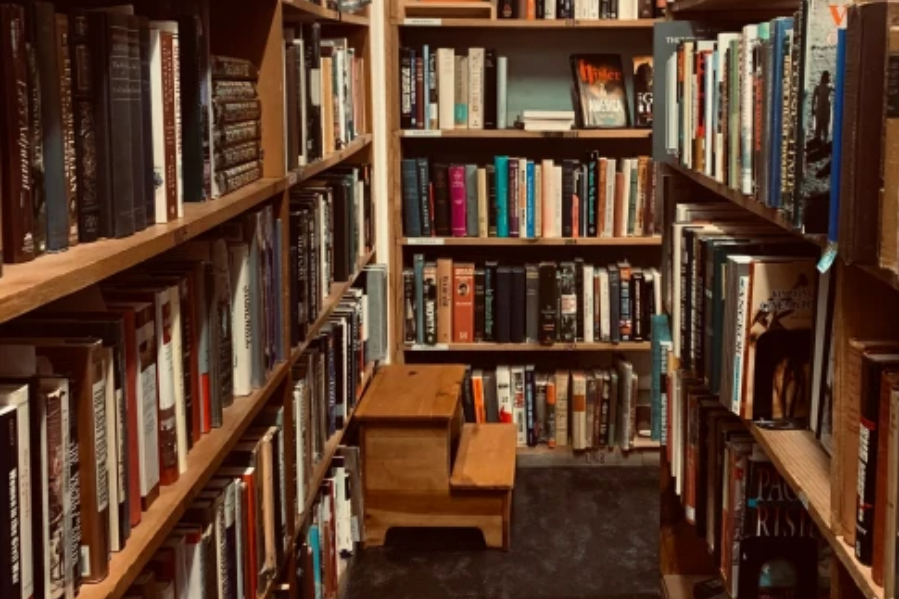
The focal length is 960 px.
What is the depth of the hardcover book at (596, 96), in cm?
332.4
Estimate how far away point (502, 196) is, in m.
3.246
